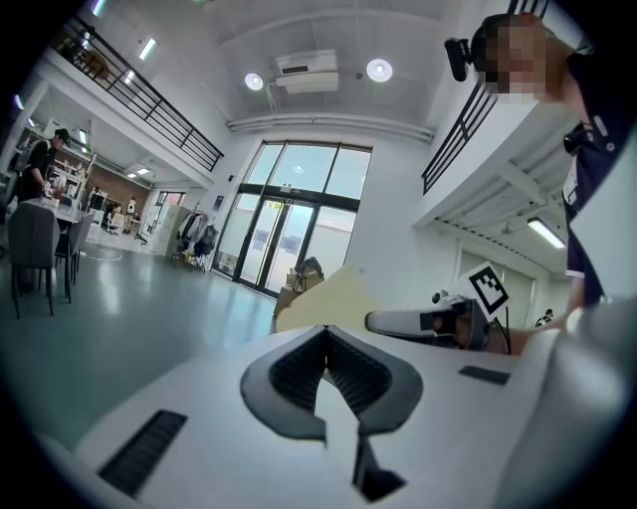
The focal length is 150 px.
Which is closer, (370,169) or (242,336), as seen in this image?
(242,336)

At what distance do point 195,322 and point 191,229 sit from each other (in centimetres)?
270.7

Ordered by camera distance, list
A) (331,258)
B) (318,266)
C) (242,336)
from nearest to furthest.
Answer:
(242,336), (318,266), (331,258)

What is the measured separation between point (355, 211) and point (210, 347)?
3.44 metres

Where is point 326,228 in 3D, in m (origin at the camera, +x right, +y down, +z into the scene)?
(0.165, -0.575, 3.413)

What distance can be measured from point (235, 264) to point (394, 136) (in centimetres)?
541.7

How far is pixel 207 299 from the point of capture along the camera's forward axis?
208.8 centimetres

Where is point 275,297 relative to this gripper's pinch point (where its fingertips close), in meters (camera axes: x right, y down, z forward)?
(-1.047, 0.991, 3.241)

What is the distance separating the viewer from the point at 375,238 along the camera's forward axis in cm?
294.1

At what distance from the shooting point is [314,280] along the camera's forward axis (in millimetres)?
2507

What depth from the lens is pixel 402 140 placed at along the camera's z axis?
3087 mm

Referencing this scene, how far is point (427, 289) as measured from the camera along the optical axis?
101.48 inches

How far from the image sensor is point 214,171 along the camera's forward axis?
4.00 metres

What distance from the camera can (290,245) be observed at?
11.487ft

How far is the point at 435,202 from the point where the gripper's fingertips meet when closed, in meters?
2.65

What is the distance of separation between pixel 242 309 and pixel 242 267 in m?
1.65

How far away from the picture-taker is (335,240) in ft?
10.93

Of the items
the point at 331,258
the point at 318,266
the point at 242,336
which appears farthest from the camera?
the point at 331,258

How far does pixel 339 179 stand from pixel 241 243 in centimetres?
305.1

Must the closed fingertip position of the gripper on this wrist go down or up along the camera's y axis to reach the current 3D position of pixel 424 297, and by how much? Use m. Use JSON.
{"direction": "down", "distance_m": 0.835}

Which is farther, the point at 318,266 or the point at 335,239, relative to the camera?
the point at 335,239

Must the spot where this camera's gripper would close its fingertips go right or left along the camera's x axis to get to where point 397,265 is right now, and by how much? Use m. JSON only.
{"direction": "right", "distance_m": 1.529}

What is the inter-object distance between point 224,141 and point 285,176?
2.87m

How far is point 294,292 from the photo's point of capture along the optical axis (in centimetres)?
240.6

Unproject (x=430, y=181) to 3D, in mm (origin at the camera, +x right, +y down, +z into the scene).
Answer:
(2304, -1498, 2544)

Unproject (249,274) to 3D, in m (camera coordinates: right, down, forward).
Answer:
(-1.766, 0.548, 3.550)

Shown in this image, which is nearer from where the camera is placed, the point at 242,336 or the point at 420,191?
the point at 242,336
